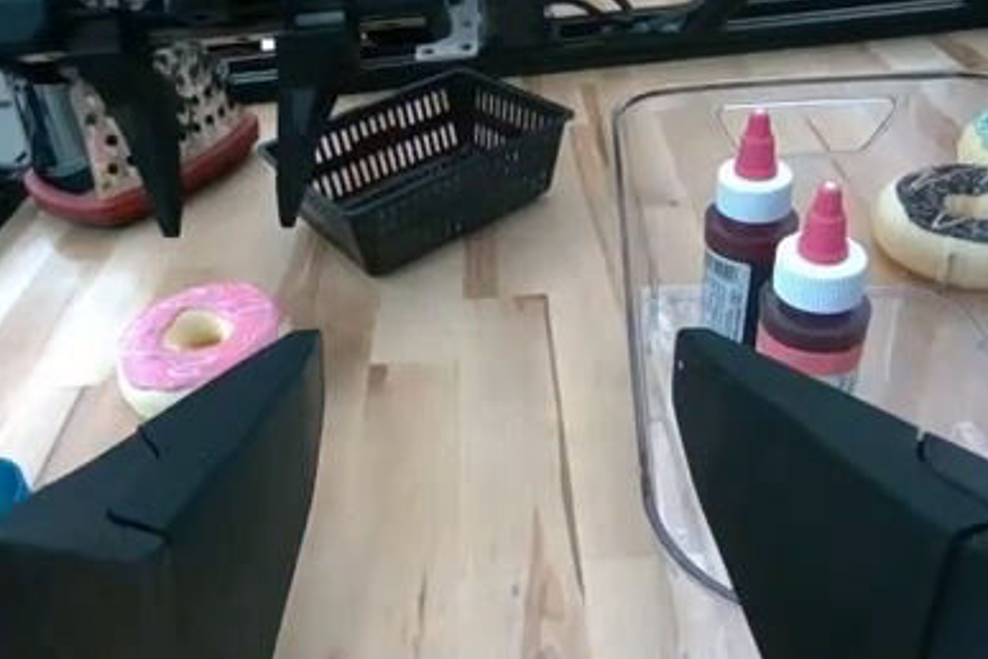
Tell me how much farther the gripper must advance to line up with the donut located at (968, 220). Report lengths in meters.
0.264

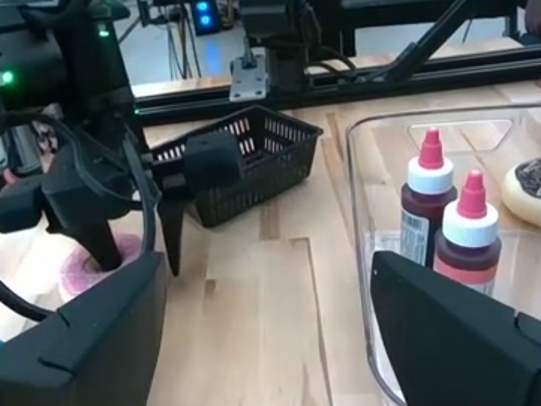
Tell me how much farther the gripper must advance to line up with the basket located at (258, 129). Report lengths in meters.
0.440

